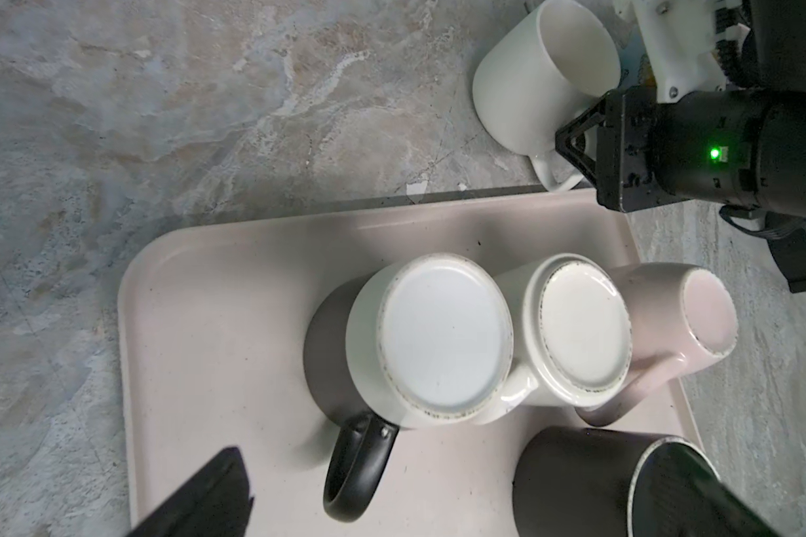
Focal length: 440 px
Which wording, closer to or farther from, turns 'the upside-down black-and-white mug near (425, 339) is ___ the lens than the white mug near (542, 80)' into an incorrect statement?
farther from
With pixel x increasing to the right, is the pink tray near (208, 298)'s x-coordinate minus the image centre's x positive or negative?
negative
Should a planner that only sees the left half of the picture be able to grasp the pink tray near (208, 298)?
yes
